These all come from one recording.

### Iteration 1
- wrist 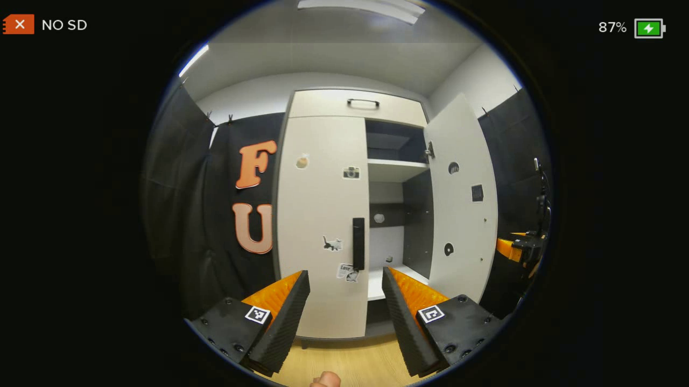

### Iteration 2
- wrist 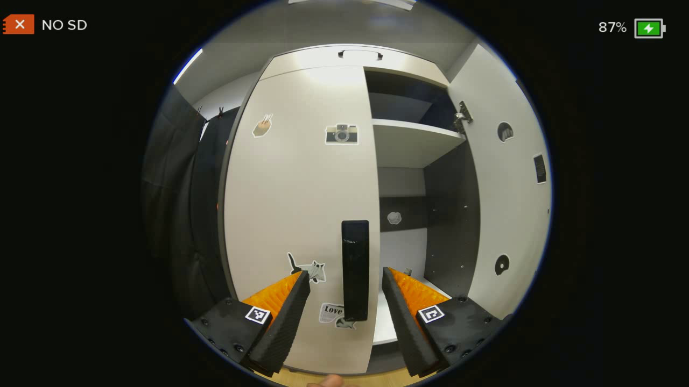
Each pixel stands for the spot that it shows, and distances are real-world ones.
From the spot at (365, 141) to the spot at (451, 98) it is thirty-one centimetres.
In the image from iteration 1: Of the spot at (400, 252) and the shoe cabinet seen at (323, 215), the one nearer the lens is the shoe cabinet seen at (323, 215).
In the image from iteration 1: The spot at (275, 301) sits nine centimetres from the camera.
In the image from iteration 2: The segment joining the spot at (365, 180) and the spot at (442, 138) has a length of twenty-four centimetres.
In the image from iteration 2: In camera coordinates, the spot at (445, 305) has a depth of six centimetres.
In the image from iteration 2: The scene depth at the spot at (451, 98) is thirty centimetres.
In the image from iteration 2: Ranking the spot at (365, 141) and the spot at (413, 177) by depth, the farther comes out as the spot at (413, 177).
